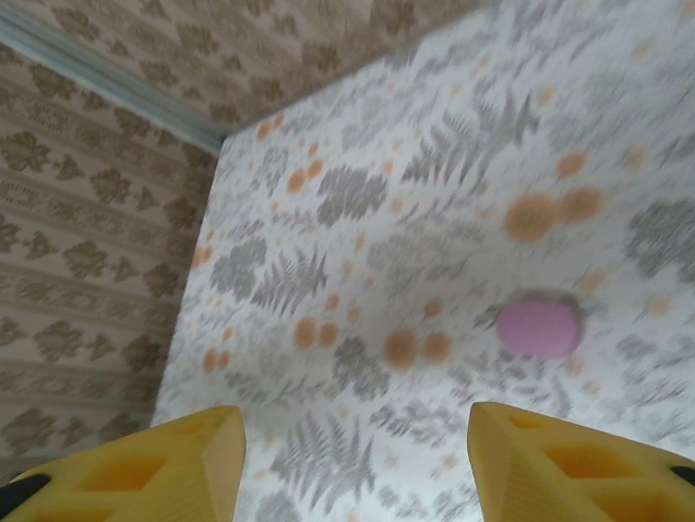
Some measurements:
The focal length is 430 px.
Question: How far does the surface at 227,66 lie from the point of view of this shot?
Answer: 0.72 m

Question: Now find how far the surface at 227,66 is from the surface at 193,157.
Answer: 0.25 m

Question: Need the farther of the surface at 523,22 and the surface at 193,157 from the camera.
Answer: the surface at 193,157

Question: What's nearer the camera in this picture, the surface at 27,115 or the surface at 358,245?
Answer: the surface at 358,245

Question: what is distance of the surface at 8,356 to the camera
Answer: 0.65 m

